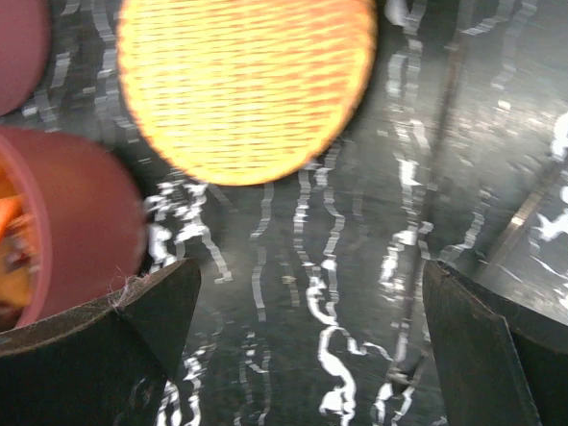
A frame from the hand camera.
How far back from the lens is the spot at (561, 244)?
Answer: 21.8 centimetres.
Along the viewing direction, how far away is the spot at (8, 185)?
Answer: 30.9 centimetres.
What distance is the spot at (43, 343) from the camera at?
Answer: 7.8 centimetres.
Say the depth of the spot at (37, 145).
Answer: 27.4 centimetres.
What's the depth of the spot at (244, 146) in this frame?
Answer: 27.9 centimetres.
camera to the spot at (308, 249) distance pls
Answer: 28.4 centimetres.
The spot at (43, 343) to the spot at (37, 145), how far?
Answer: 23.3 centimetres.
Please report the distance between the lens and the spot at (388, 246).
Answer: 26.0 centimetres.
